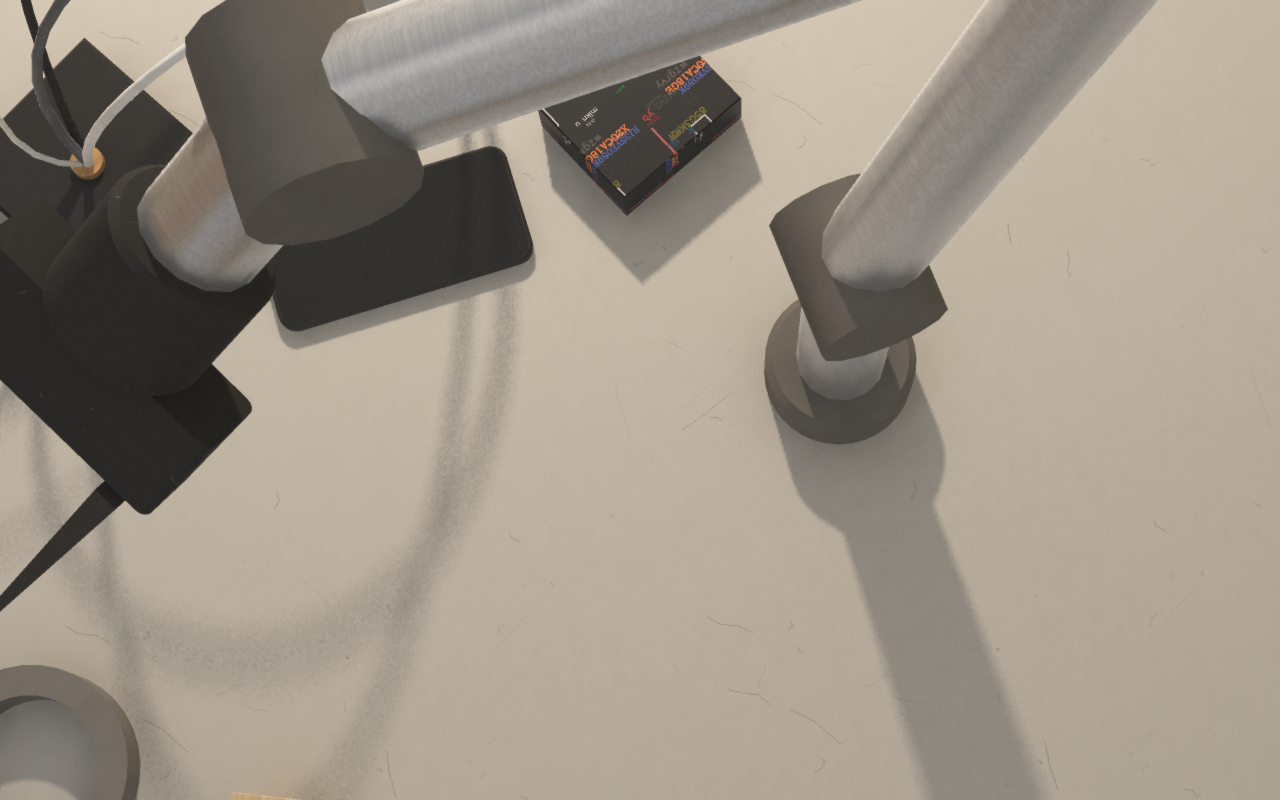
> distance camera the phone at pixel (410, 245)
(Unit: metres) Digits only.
1.162
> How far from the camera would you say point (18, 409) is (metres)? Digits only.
1.157
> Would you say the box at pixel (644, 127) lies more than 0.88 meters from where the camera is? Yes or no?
yes
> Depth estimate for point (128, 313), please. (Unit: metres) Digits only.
0.715
